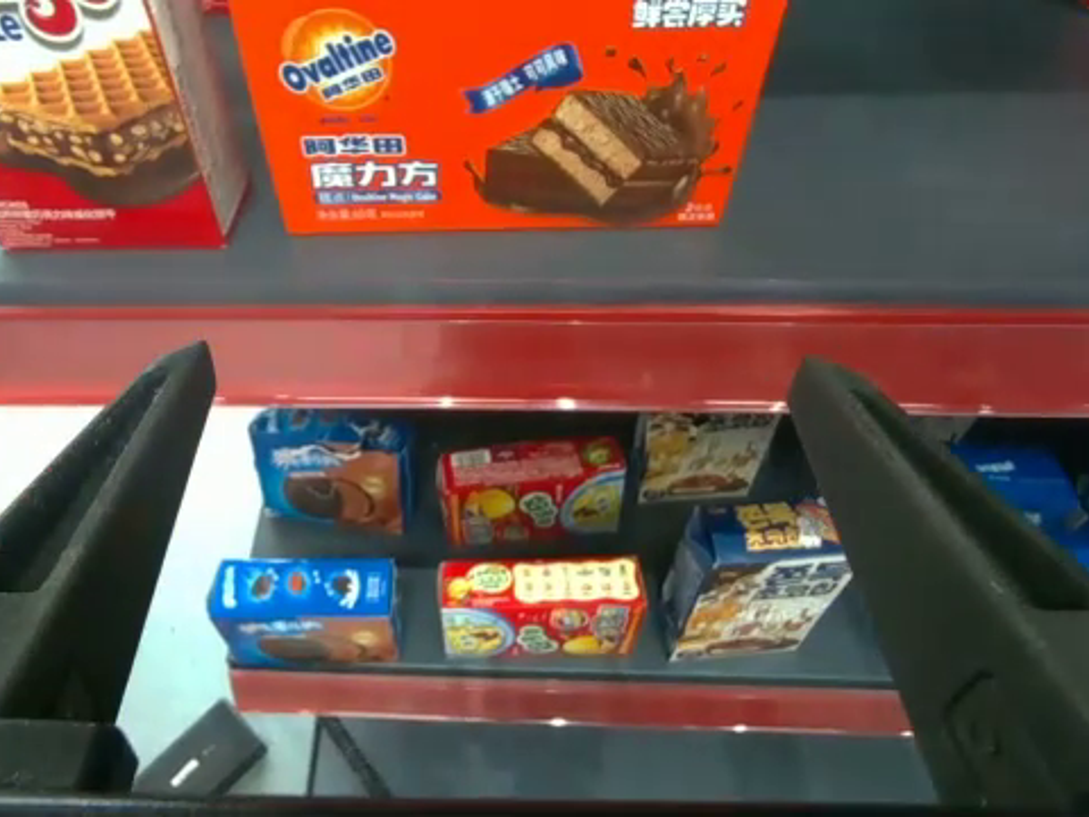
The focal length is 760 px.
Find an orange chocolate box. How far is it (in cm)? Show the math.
Location: (525, 604)
Edge pixels: (441, 610), (645, 605)
Size in the image = √((645 − 441)² + (610 − 605)²) = 204 px
Real size ≈ 14.7 cm
Depth = focal length × real size ÷ size in the image = 760 × 14.7 ÷ 204 = 54.8 cm
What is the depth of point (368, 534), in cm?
63.9
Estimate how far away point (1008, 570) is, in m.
0.088
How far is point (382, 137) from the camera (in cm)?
25.9
